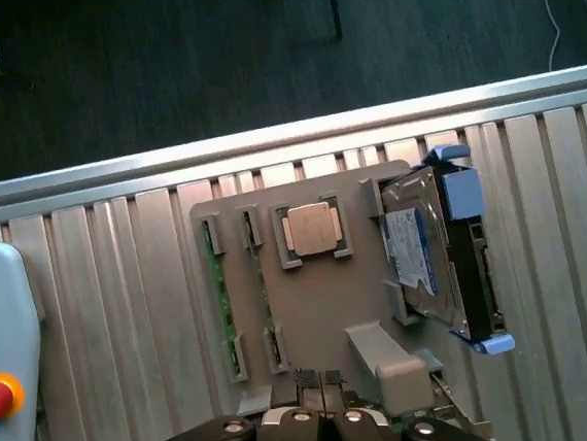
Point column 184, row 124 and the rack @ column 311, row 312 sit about 0.98 m from each other.
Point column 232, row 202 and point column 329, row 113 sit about 0.92 m from each other.
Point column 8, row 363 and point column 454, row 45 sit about 1.35 m from each other.
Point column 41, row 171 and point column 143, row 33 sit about 0.51 m from each other.
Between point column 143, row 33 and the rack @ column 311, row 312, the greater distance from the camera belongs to point column 143, row 33.
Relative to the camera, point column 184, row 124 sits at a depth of 1.22 m.
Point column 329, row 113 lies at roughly 1.23 m from the camera.
